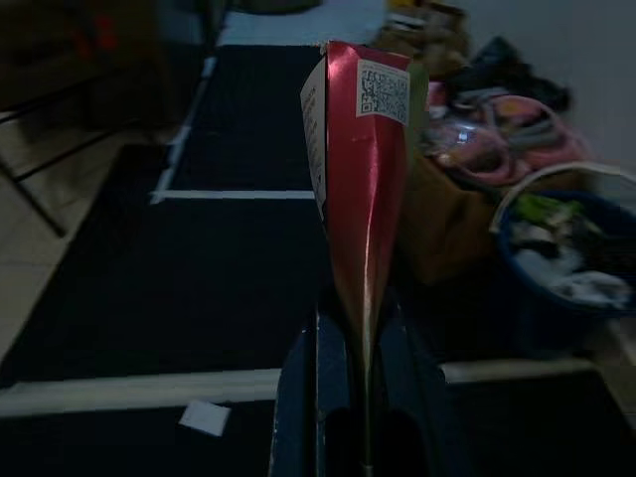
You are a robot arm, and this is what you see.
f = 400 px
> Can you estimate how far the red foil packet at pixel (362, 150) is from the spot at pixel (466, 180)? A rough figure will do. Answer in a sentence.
It comes to 826 millimeters.
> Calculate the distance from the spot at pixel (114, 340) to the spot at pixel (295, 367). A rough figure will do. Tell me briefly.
Around 985 millimeters.
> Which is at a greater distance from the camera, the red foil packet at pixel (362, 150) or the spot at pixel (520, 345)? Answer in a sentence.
The spot at pixel (520, 345) is further.
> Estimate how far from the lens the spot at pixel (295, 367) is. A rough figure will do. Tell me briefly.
77 millimeters, roughly.
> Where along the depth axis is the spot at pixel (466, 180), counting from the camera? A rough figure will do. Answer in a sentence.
It's 858 millimeters away.
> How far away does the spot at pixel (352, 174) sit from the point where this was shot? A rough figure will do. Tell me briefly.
Estimated at 95 millimeters.
